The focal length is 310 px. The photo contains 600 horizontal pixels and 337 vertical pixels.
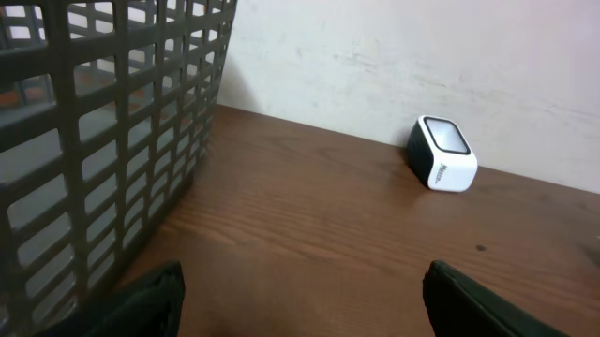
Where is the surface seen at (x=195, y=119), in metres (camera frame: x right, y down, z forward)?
(-0.107, -0.050, 0.305)

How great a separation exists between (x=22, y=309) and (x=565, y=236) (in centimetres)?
65.5

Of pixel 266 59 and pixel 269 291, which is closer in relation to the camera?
pixel 269 291

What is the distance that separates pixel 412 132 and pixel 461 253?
0.803 feet

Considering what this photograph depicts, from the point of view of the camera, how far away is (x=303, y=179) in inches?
17.85

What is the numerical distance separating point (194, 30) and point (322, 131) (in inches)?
15.75

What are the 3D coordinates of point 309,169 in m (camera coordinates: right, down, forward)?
(0.012, 0.001, 0.481)

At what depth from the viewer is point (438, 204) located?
0.481 m

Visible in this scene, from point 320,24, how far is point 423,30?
0.586 ft

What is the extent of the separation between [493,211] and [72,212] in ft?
1.841

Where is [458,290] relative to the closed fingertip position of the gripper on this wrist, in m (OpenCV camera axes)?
(0.040, -0.003, -0.020)

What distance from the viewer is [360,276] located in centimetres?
32.3

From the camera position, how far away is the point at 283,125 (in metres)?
0.592

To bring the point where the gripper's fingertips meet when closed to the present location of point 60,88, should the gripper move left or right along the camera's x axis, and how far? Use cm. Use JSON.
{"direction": "left", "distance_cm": 9.3}

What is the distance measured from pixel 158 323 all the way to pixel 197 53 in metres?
0.227

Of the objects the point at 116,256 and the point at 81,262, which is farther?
the point at 116,256

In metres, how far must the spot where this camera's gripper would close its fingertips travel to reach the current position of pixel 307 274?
0.227

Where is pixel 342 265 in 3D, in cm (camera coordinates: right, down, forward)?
(4.4, 10.5, 33.1)

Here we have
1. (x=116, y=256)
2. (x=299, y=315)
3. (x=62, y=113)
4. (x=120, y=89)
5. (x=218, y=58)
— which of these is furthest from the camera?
(x=218, y=58)

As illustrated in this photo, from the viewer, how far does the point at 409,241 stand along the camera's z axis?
388 mm

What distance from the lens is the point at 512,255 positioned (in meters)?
0.415

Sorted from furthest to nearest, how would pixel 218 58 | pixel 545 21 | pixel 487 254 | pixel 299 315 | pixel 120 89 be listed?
pixel 545 21
pixel 487 254
pixel 218 58
pixel 299 315
pixel 120 89

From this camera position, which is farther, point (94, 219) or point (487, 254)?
point (487, 254)

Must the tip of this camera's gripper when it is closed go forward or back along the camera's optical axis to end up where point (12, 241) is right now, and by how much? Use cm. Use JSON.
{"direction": "forward", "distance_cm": 2.3}

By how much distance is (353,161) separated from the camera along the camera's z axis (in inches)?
21.20

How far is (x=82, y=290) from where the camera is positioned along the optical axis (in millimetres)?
190

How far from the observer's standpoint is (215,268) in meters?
0.291
